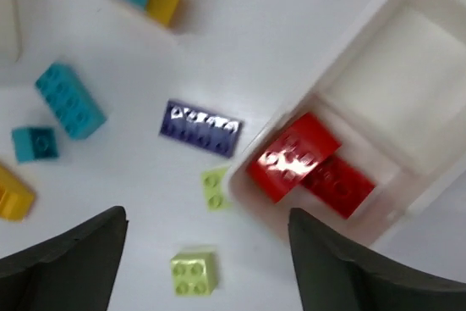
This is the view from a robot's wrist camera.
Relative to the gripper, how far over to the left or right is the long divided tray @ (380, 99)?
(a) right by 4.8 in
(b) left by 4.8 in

(a) right by 4.8 in

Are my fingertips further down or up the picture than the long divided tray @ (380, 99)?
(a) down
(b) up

(a) down

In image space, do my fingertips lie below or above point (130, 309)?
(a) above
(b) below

(a) above

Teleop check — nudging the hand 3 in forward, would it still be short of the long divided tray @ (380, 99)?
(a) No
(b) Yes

(b) Yes

